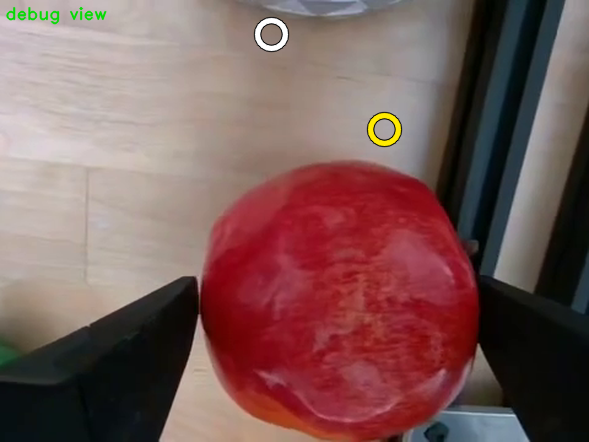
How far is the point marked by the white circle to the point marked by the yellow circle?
5.3 centimetres
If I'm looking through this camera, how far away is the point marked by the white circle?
13.8 centimetres
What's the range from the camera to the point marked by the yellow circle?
14.9 centimetres
